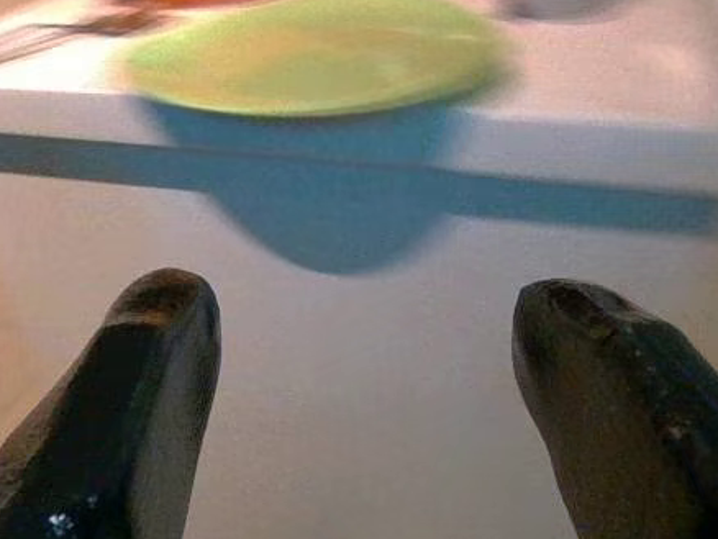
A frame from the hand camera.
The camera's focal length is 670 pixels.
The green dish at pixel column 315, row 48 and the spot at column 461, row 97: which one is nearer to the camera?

the spot at column 461, row 97

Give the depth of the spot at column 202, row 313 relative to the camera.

approximately 9.1 cm

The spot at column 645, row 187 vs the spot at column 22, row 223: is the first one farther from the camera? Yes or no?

no

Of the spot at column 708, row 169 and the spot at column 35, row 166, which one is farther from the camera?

the spot at column 35, row 166

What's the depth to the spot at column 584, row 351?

approximately 8.2 cm

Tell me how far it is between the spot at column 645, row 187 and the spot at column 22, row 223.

approximately 43.3 cm

